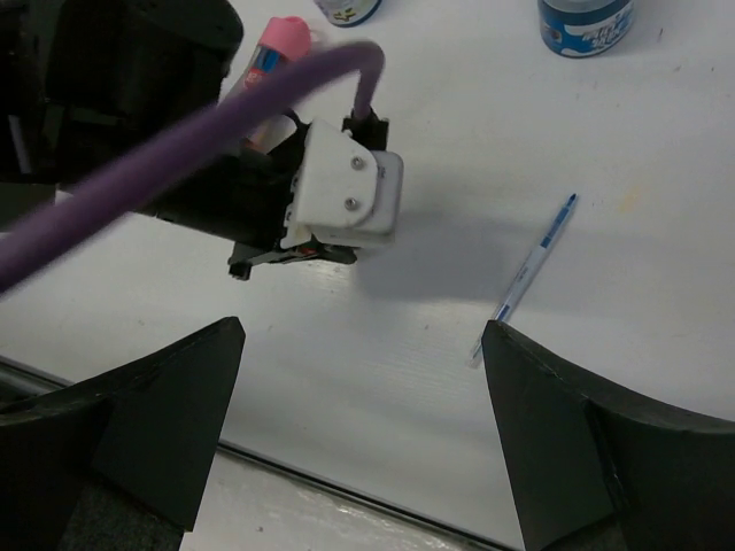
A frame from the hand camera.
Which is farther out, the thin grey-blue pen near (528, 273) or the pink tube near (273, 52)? the pink tube
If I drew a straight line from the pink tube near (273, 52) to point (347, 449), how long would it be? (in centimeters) approx. 34.9 cm
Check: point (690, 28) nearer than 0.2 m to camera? no
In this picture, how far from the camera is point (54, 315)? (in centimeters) approx. 52.7 cm
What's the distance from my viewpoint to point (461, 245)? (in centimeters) approx. 34.7 cm
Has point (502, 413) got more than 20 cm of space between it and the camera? no
